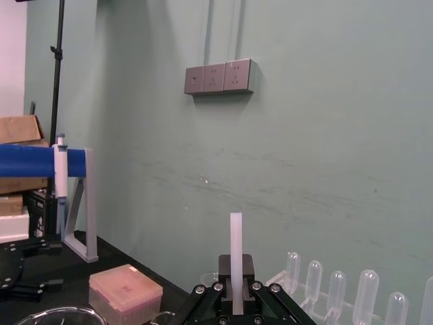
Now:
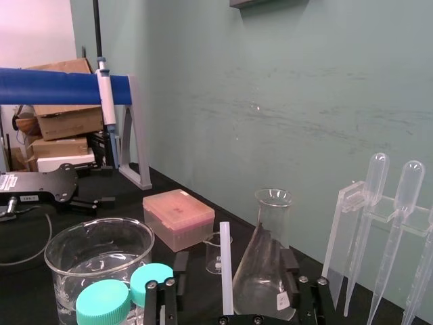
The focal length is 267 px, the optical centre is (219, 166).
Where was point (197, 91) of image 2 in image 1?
[149, 160]
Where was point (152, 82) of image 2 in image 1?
[105, 147]
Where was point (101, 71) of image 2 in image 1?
[58, 146]
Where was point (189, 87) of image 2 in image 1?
[142, 156]
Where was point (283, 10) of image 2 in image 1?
[229, 103]
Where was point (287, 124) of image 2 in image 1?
[232, 198]
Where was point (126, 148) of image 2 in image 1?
[74, 217]
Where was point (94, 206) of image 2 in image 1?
[39, 291]
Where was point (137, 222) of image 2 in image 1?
[92, 312]
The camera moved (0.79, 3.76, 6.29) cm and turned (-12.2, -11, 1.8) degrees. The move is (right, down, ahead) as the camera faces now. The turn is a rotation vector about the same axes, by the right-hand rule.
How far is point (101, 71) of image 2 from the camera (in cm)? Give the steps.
Same point in image 1: (58, 146)
Lens distortion: small
With the camera's turn undone = (58, 146) rotated by (12.2, 11, -1.8) degrees = (116, 96)
Parallax in y = 96 − 71 = 25 px
Pixels from centre = 96 − 166 = -70 px
Depth = (focal length × move down − pixels from centre × move ahead) / parallax = (267 × 3.76 − (-70) × 6.29) / 25 = (1003.92 − (-440.3)) / 25 = 1444.22 / 25 = 57.8 cm
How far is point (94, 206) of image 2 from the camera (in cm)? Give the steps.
Same point in image 1: (39, 291)
Lens distortion: small
With the camera's turn undone = (39, 291) rotated by (12.2, 11, -1.8) degrees = (117, 223)
Parallax in x = 117 − 94 = 23 px
Pixels from centre = 117 − 219 = -102 px
Depth = (focal length × move right − pixels from centre × move ahead) / parallax = (267 × 0.79 − (-102) × 6.29) / 23 = (210.93 − (-641.58)) / 23 = 852.51 / 23 = 37.1 cm
